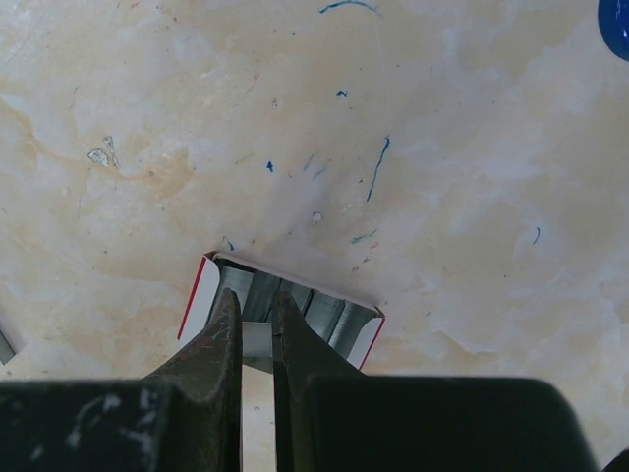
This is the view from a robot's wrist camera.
**Question:** Calculate the distance from the spot at (576, 110) to the spot at (374, 150).
A) 35 millimeters
B) 70 millimeters
C) 140 millimeters
D) 280 millimeters
**Answer:** B

**Question:** Tell me the distance between the camera and the spot at (260, 300).
A) 70 millimeters
B) 166 millimeters
C) 46 millimeters
D) 108 millimeters
**Answer:** B

**Question:** The spot at (66, 299) — depth?
A) 167 millimeters
B) 94 millimeters
**Answer:** A

**Question:** How much distance separates the camera from the spot at (109, 72)?
A) 71 millimeters
B) 143 millimeters
**Answer:** B

**Question:** 320 millimeters: is the spot at (374, 150) farther than that from the camera?
A) Yes
B) No
**Answer:** B

**Question:** How distant is the spot at (354, 41) from the spot at (319, 51)?
**Answer:** 12 millimeters.

**Question:** Please report the distance between the lens and the spot at (319, 51).
A) 145 millimeters
B) 283 millimeters
**Answer:** A

